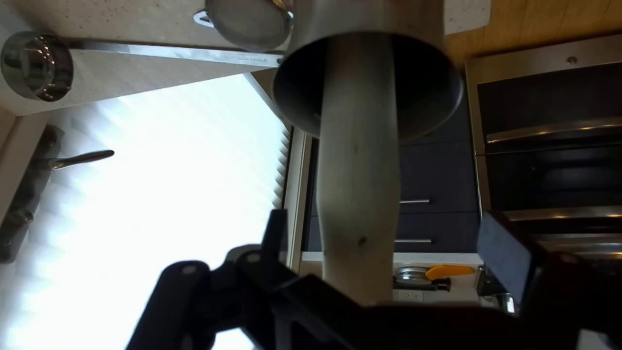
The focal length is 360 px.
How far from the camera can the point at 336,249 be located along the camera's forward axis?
0.504 ft

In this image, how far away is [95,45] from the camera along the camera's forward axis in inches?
14.28

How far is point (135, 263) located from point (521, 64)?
4.741ft

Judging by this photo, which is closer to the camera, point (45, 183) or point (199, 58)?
point (199, 58)

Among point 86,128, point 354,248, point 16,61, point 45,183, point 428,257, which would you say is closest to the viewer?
point 354,248

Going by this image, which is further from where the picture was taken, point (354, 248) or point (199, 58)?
point (199, 58)

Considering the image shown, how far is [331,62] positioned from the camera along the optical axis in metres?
0.172

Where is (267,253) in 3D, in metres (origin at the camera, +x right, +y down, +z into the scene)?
(-0.015, 0.025, 0.115)

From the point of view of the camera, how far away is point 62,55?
36.6cm

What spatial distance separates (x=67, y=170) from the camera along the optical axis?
0.644 meters

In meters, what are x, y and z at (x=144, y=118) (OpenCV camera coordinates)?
(-0.384, -0.132, 0.811)

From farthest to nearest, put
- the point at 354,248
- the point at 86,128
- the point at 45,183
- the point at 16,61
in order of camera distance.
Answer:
the point at 86,128 > the point at 45,183 > the point at 16,61 > the point at 354,248

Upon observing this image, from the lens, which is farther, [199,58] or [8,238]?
[8,238]

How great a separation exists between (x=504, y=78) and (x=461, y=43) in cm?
21.1

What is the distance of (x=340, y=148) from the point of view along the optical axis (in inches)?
6.22

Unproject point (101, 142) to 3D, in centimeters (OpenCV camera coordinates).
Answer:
(-42.1, -6.7, 70.8)

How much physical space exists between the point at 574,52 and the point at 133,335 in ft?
5.373

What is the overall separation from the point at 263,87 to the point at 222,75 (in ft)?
3.239

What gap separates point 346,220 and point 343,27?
0.254ft

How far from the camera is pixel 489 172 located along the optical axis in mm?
1245

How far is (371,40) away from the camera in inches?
6.57

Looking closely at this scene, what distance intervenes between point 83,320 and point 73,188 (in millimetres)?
243

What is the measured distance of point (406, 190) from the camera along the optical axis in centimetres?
134.2
